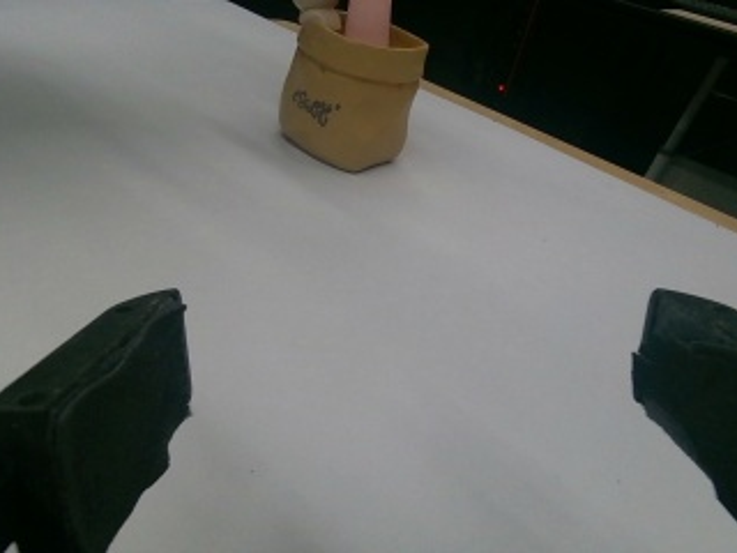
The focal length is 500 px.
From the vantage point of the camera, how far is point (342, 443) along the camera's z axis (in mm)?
161

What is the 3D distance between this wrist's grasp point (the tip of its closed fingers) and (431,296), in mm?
121

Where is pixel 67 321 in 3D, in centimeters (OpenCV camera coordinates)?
(-10.6, 1.6, 17.7)

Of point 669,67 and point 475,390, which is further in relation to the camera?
point 669,67

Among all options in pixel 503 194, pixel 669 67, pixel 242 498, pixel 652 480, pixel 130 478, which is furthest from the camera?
pixel 669 67

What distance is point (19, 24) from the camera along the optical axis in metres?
0.41

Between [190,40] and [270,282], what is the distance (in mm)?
364

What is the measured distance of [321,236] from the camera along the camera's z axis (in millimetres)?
253

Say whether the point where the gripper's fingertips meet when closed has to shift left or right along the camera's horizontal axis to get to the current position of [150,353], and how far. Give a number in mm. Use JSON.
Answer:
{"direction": "left", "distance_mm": 41}

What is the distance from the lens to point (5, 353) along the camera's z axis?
161 mm

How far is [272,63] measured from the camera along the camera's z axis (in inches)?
18.35

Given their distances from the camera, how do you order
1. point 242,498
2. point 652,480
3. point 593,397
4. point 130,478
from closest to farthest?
point 130,478 → point 242,498 → point 652,480 → point 593,397

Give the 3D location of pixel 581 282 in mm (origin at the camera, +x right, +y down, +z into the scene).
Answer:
(115, 3, 268)

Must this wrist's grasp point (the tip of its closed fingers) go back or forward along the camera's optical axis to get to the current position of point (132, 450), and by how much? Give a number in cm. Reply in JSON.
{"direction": "back", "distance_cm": 4.4}

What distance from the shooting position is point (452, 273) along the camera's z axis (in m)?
0.25

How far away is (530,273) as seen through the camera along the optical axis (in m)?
0.27

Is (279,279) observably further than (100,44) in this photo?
No

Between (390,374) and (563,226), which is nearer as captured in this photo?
(390,374)

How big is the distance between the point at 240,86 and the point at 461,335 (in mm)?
294

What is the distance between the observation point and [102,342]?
6.9cm

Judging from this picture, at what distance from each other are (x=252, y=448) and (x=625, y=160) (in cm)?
170.5

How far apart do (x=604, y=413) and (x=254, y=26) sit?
1.802 feet

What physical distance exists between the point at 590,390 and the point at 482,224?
0.409 ft

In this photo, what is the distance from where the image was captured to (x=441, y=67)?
2.00 m

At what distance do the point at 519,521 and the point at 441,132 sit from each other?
32.3 cm

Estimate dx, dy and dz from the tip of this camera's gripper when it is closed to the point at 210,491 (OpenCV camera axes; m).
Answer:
(-0.053, 0.054, 0.027)

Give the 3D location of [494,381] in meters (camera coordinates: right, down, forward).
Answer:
(0.049, 0.041, 0.196)
